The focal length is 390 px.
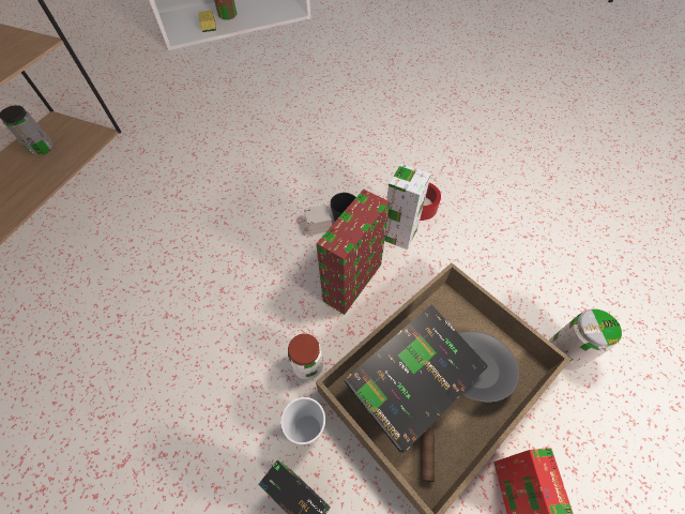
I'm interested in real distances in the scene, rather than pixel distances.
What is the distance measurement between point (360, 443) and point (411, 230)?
47.5 cm

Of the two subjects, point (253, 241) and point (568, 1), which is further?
point (568, 1)

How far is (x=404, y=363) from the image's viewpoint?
2.409 feet

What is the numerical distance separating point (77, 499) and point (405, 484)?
59.0cm

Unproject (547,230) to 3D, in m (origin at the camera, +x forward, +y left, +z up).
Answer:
(1.024, -0.538, 0.069)

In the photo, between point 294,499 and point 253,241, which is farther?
point 253,241

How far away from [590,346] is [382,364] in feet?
1.262

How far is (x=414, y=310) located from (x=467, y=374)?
0.660 ft

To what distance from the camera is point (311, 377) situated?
807 mm

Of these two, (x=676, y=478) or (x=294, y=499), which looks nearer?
(x=294, y=499)

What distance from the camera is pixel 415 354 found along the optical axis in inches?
29.30

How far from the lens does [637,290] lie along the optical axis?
926 mm

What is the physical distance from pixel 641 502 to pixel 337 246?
708 mm

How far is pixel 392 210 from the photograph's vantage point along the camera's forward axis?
902 mm

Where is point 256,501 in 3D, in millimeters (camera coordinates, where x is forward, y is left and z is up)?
(703, 155, -440)

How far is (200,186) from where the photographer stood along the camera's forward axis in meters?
1.123

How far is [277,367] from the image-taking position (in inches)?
32.86

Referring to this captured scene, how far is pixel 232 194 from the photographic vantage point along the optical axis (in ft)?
3.628

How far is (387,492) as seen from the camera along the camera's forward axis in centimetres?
70.9

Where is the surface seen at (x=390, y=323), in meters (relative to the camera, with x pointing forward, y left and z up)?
(0.822, -0.100, -0.141)

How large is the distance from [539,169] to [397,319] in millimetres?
674

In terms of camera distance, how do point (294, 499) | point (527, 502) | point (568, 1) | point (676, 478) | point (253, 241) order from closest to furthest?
point (294, 499) → point (527, 502) → point (676, 478) → point (253, 241) → point (568, 1)

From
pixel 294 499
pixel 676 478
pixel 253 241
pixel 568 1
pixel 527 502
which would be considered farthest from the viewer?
pixel 568 1
